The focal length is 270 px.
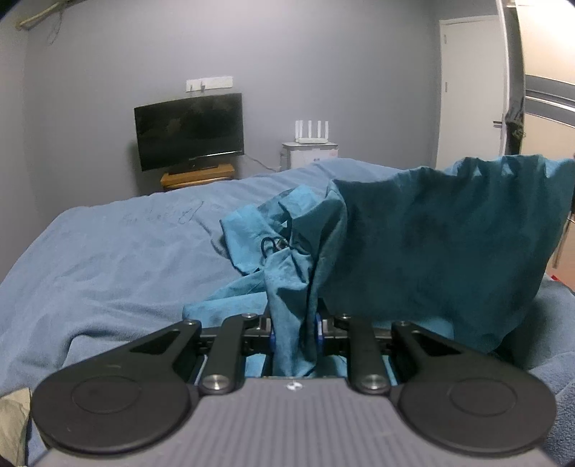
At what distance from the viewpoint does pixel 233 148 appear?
6.257ft

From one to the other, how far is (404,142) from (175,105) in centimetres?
217.6

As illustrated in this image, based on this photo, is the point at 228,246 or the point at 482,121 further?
the point at 482,121

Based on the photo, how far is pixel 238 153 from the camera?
6.356 ft

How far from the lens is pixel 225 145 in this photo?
1.88 metres

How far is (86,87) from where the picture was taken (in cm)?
135.9

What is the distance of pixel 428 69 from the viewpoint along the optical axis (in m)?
2.27

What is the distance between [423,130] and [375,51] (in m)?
1.01

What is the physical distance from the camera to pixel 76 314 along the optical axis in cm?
35.4

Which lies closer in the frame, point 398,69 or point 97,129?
point 97,129

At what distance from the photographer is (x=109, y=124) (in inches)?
61.62

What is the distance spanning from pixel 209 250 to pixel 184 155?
4.642 ft

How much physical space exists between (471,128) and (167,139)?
2807mm

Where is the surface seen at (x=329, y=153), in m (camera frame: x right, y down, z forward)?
(0.275, -0.708, 2.112)

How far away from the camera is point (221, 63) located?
1.70m

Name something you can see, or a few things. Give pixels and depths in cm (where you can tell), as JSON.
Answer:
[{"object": "teal garment", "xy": [431, 244]}, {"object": "bed", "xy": [107, 258], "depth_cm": 61.3}]

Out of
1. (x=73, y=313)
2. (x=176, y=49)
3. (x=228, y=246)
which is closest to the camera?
(x=73, y=313)

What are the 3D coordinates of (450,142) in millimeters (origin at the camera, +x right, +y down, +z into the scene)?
(1737, -1103, 2520)
